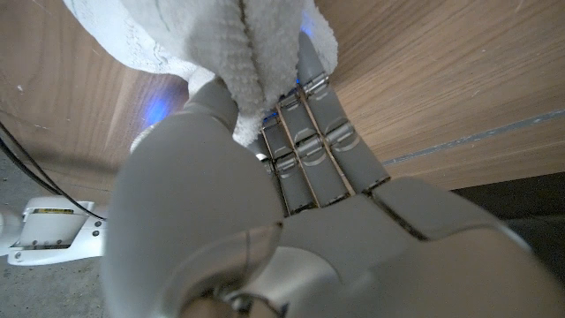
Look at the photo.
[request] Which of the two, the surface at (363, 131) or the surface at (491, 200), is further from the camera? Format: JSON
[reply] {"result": "surface at (491, 200)"}
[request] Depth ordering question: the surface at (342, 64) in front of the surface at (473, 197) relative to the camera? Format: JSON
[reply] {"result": true}
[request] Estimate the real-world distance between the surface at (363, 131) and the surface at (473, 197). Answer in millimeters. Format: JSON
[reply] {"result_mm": 380}
